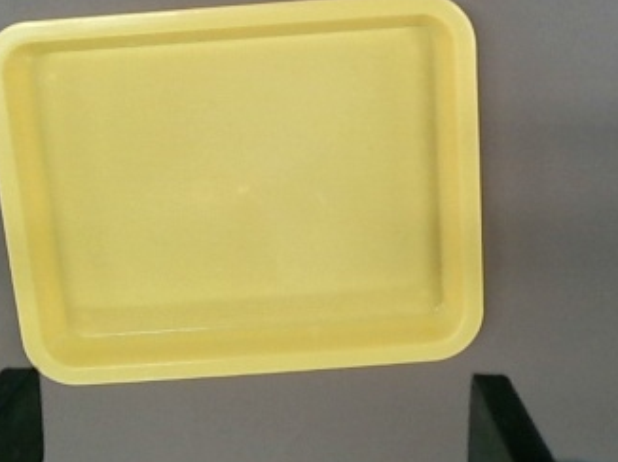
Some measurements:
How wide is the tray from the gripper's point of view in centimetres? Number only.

32.8

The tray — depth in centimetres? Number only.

53.2

